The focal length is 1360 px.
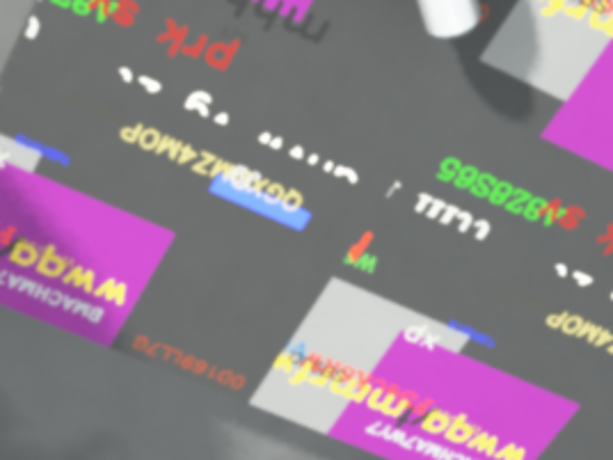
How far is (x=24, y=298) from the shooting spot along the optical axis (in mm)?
229

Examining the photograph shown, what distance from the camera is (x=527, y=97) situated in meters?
0.211

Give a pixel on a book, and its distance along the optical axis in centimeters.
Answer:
(604,85), 21.1 centimeters

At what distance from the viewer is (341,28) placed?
0.204 meters

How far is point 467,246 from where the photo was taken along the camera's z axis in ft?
0.743

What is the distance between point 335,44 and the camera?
205 millimetres

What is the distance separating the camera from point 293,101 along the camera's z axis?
21.0 cm

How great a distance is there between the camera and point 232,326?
0.234 m

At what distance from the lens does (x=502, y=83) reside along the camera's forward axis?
210 mm
